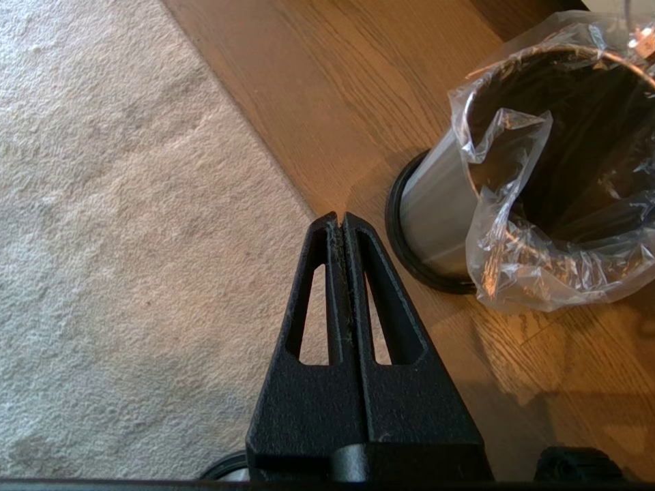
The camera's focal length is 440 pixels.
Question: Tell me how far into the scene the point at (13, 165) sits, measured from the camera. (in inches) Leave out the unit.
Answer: 26.7

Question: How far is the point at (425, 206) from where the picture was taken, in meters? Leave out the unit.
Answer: 0.537

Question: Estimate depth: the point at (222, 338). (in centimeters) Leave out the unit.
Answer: 65.3

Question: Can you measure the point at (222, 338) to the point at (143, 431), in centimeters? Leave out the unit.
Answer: 17.6

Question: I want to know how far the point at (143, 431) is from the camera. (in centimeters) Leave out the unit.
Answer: 62.7

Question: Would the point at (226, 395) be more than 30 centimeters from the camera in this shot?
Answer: Yes

